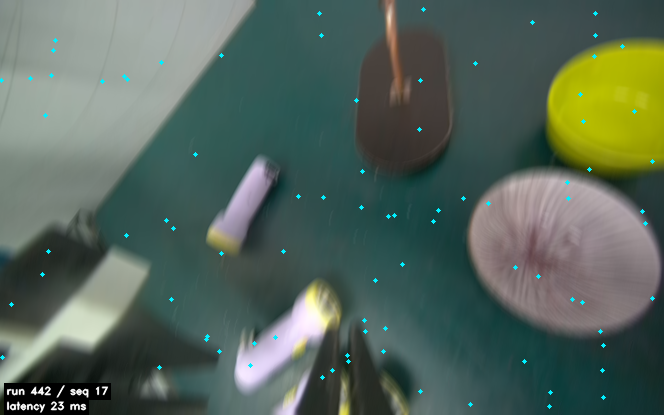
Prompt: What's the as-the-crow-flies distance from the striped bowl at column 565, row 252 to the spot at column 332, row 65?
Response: 0.395 m.

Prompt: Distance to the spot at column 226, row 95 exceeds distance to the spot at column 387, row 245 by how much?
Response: 0.216 m.

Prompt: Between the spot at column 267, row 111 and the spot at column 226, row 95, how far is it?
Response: 0.132 m.

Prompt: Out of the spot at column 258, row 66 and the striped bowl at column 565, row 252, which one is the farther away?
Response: The spot at column 258, row 66.

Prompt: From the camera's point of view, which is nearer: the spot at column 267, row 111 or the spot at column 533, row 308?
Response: The spot at column 533, row 308.

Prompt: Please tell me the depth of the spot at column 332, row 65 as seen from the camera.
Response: 0.409 m.

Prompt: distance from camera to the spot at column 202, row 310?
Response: 0.341 m.

